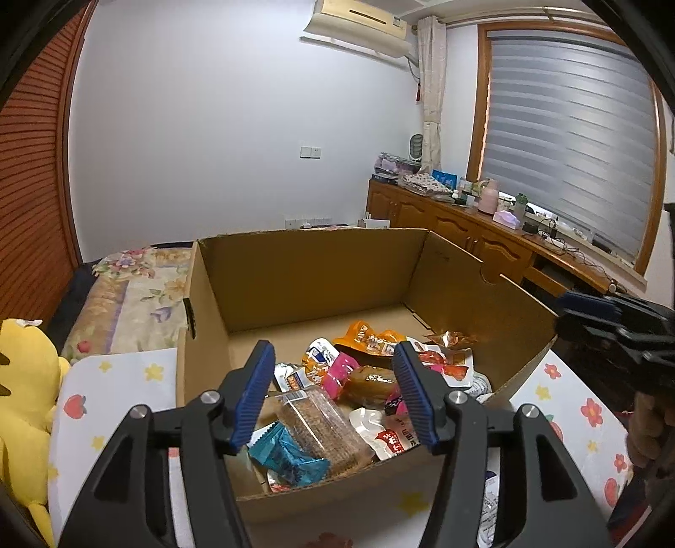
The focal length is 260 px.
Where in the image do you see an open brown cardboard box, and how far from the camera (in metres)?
(295, 269), 0.299 metres

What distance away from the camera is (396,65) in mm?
1713

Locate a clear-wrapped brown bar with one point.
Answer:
(325, 426)

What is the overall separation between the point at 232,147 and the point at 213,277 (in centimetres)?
173.1

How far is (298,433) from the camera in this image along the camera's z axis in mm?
171

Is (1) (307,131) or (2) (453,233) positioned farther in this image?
(1) (307,131)

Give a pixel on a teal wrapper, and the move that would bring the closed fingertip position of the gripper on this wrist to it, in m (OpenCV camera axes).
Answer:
(287, 457), offset (-0.033, 0.090, 0.018)

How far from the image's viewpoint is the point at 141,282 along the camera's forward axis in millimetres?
781

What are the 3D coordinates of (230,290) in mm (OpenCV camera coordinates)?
(-117, 12, 276)

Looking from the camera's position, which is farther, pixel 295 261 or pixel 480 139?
pixel 480 139

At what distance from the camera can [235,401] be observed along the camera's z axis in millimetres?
70

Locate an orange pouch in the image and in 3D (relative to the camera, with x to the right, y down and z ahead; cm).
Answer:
[367,339], at (3.9, 7.1, 30.2)

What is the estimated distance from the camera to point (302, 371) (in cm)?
24.6

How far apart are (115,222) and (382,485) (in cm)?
215.5

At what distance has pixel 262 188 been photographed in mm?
1847

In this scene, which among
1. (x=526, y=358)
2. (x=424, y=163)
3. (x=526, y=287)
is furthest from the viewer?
(x=424, y=163)

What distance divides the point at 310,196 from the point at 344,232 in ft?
6.158

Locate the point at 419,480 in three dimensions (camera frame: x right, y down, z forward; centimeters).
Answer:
(7.2, 17.2, 16.3)

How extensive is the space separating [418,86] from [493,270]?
1.916 meters

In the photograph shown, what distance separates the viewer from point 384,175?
206.0cm

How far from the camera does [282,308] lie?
0.315m
